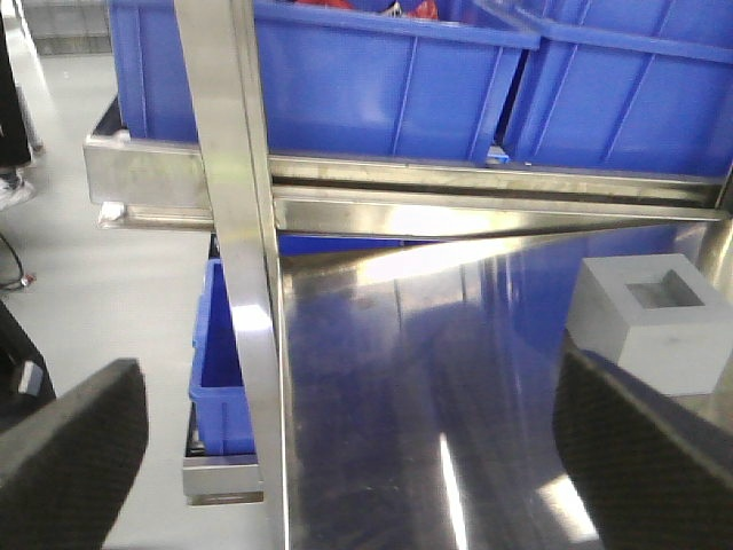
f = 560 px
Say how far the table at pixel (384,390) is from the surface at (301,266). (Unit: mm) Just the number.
203
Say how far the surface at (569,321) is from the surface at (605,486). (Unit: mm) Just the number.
442
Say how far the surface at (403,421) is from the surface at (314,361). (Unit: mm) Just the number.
97
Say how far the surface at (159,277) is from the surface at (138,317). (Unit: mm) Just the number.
211
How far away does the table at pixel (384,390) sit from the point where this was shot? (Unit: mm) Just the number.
457
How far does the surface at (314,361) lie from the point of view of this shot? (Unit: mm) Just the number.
486
